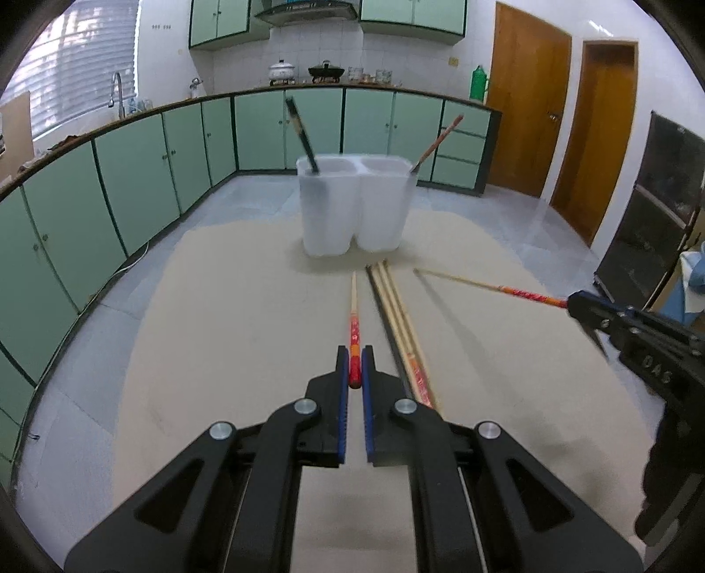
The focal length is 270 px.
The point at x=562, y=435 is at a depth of 0.180 m.
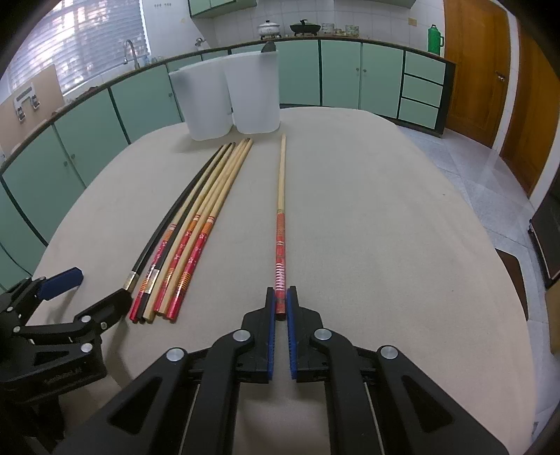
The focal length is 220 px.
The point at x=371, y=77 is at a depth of 1.347 m.
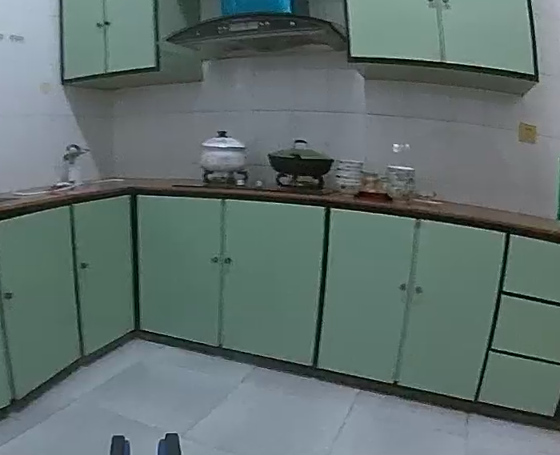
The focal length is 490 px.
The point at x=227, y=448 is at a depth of 1.543 m.
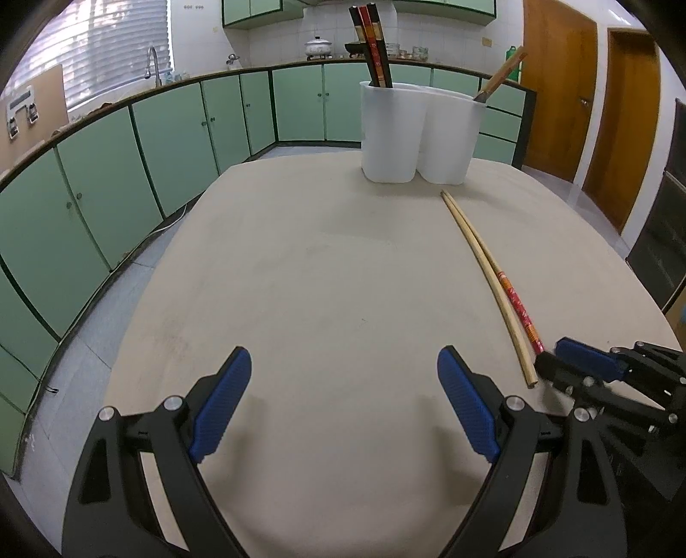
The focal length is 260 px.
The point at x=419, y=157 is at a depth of 0.302 m.
